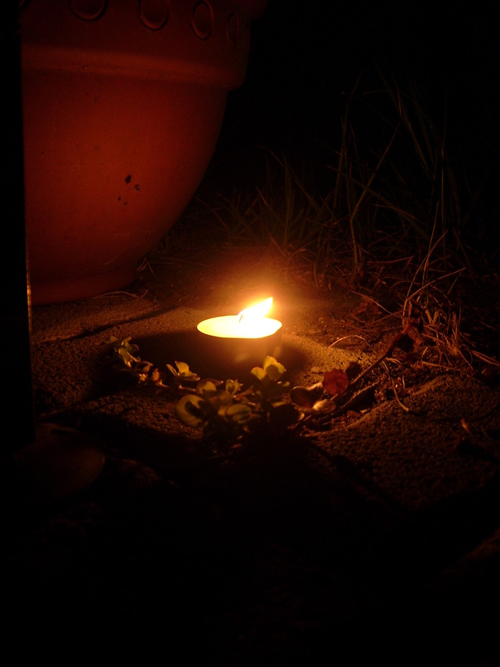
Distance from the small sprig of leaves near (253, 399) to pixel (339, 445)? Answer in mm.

My estimate is 54 mm.

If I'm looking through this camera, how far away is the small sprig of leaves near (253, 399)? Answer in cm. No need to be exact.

That's 39 cm.

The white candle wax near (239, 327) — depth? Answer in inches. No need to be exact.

Roughly 17 in.

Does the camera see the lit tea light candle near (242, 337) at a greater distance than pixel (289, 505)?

Yes

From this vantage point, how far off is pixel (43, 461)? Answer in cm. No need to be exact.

About 33 cm from the camera.

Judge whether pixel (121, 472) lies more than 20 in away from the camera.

No

